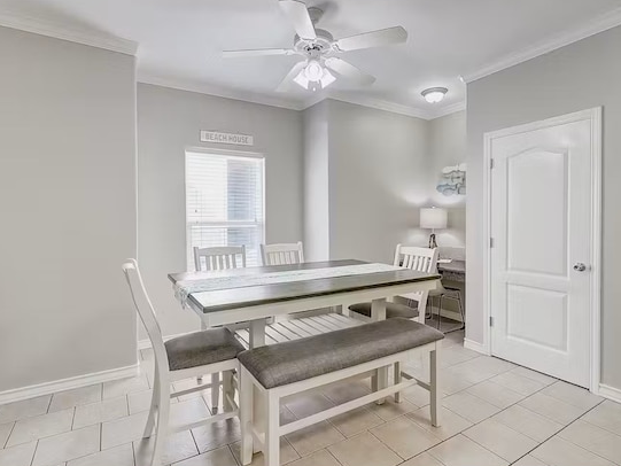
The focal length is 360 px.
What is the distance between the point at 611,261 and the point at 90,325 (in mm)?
3814

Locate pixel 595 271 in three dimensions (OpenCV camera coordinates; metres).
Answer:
(2.02, 0.27, 2.57)

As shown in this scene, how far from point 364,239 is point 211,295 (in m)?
2.66

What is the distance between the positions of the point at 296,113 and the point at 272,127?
401 millimetres

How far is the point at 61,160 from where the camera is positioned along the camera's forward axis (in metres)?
2.70

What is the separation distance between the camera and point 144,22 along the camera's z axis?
2.58 metres

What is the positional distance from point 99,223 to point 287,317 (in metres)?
1.64

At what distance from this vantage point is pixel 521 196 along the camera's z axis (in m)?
3.03

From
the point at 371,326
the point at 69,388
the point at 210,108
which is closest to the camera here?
the point at 371,326

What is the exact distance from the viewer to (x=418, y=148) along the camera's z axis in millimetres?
4750

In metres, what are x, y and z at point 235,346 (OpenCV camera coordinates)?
(-0.42, 0.63, 2.06)

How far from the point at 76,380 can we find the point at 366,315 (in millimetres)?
2252

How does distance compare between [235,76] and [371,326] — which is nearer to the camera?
[371,326]

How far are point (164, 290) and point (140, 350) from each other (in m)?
0.59

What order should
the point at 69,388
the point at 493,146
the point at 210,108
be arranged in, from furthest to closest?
the point at 210,108
the point at 493,146
the point at 69,388

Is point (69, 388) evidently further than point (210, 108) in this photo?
No

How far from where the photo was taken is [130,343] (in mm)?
2993

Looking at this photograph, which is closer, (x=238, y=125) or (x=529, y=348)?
(x=529, y=348)

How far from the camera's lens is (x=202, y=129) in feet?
12.6

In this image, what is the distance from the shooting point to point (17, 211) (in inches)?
101

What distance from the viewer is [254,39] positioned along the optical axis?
2810 millimetres

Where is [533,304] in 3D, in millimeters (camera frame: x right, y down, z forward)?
(1829, 588, 2985)

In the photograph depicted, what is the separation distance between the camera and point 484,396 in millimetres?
2587
